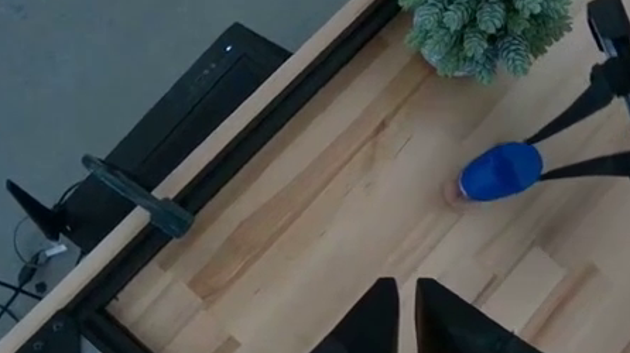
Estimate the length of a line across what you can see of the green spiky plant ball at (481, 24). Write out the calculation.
Actual span: about 12.2 cm
Endpoints: (414, 24), (569, 24)
Span in pixels = 569 - 414 = 155 px
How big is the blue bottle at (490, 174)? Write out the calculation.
Actual span: about 6.9 cm
Endpoints: (459, 185), (540, 158)
Span in pixels = sqrt((540 - 459)^2 + (185 - 158)^2) = 85 px
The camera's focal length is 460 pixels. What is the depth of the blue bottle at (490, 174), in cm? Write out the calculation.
Distance = focal length * actual span / span in pixels = 460 * 6.9 / 85 = 37.3 cm
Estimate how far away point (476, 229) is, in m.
0.440
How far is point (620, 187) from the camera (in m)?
0.462
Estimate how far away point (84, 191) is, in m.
0.738
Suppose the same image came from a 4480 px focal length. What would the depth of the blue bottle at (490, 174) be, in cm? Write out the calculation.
Distance = focal length * actual span / span in pixels = 4480 * 6.9 / 85 = 363.7 cm
